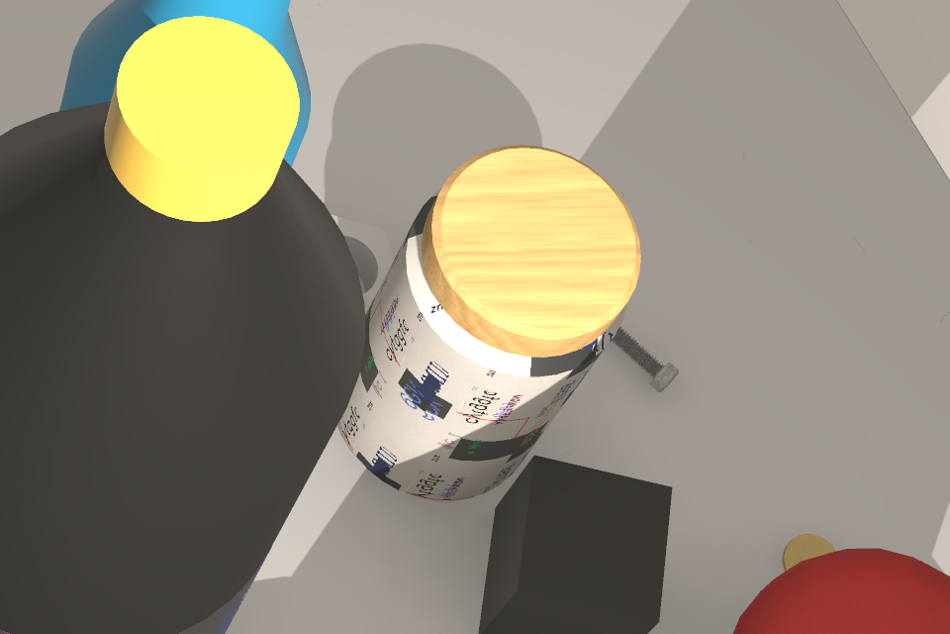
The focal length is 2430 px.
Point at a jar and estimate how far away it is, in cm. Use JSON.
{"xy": [490, 320], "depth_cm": 61.9}
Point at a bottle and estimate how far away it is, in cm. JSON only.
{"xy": [163, 340], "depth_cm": 42.1}
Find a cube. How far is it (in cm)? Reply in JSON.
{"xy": [576, 553], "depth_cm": 67.8}
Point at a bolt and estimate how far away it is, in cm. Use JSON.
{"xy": [646, 361], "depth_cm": 75.2}
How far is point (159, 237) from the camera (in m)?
0.41
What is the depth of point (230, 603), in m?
0.53
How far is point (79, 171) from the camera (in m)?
0.42
